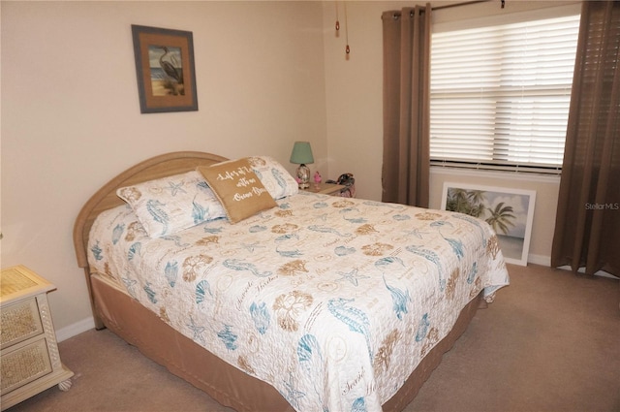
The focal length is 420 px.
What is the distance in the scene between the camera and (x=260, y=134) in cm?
371

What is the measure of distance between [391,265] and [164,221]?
4.31ft

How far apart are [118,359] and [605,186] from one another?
3396mm

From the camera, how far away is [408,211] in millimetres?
2680

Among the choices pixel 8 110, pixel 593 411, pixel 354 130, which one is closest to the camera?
pixel 593 411

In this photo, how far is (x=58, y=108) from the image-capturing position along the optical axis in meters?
2.43

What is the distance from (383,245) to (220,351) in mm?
911

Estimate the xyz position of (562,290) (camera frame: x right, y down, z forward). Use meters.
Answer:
(1.82, 0.61, 3.02)

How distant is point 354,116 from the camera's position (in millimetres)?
4219

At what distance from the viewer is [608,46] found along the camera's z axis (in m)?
2.80

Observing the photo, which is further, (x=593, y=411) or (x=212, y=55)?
(x=212, y=55)

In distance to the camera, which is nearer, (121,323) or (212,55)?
(121,323)

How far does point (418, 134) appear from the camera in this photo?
12.3ft

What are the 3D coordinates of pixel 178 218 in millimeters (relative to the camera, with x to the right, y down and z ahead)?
(-766, 74, 2451)

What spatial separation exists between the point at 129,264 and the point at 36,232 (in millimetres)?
665

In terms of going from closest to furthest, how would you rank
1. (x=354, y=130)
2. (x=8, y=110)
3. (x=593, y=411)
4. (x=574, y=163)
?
(x=593, y=411) → (x=8, y=110) → (x=574, y=163) → (x=354, y=130)

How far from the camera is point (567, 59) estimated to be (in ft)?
10.0

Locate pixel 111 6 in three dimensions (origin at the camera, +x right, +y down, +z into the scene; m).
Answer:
(-1.22, -1.23, 2.59)

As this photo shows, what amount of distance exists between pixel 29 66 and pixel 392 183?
9.65 ft

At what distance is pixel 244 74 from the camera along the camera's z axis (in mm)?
3492

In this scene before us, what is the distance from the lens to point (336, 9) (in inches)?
159

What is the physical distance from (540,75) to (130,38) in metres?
2.94

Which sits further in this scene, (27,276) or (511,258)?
(511,258)
